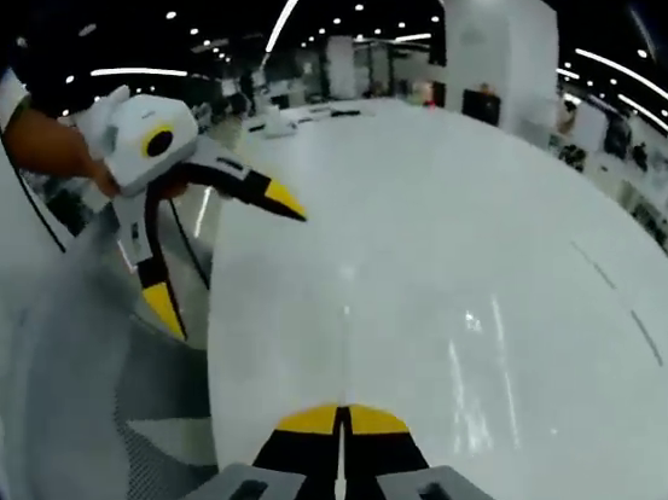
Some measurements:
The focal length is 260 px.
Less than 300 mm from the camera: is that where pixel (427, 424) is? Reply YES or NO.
YES
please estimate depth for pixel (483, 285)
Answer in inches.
About 10.1 in
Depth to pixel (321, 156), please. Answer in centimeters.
About 60.4 cm
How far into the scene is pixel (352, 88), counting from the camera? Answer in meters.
About 4.322 m
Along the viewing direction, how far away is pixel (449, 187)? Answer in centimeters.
About 44.1 cm
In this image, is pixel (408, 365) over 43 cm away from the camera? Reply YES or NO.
NO
